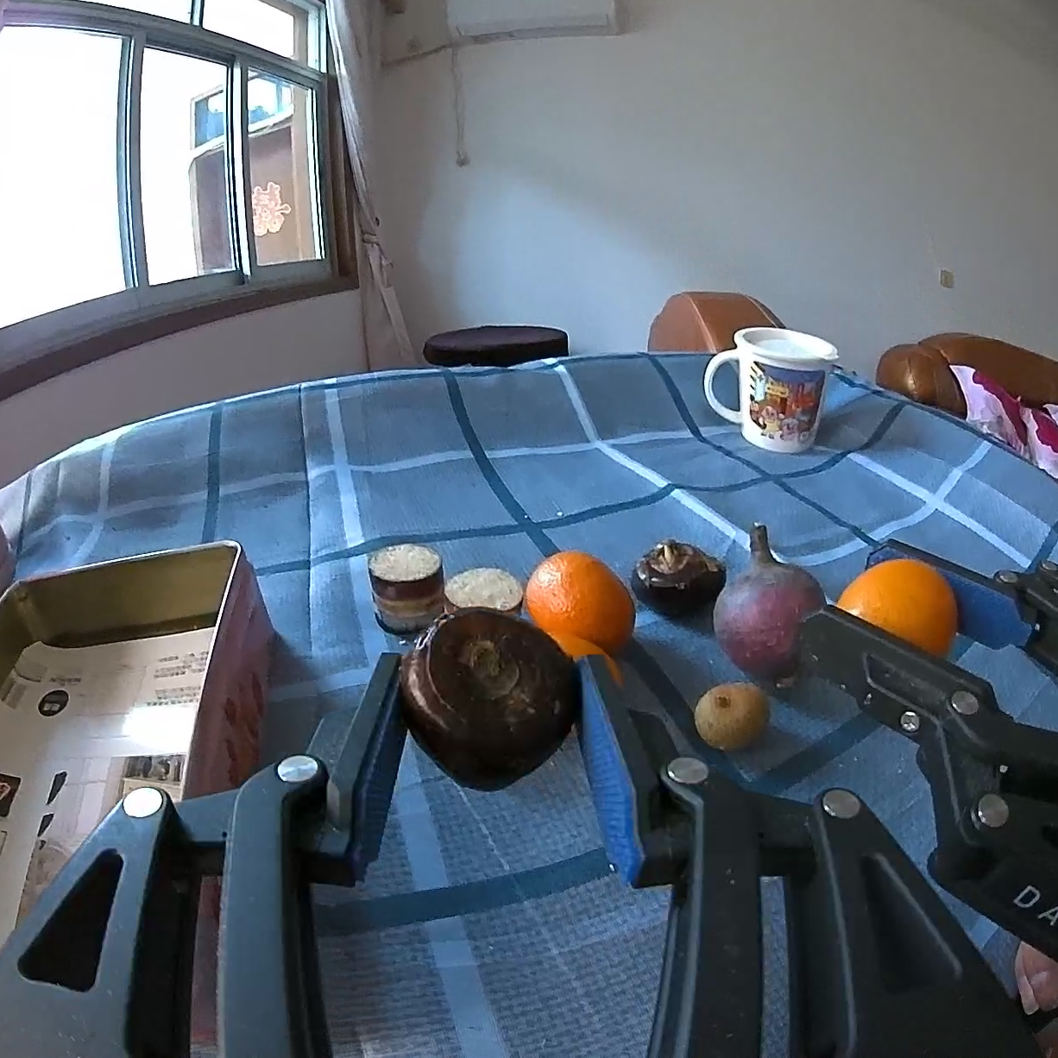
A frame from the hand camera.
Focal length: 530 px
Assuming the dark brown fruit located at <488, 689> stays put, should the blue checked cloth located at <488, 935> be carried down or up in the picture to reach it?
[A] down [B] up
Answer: [B] up
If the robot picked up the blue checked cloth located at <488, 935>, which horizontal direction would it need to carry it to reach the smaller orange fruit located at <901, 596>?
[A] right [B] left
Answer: [A] right
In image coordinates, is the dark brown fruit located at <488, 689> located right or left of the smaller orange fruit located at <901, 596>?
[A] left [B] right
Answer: [A] left
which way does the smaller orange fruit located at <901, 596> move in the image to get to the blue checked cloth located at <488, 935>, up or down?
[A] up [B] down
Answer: [B] down
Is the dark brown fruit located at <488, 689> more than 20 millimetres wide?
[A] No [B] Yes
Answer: [B] Yes
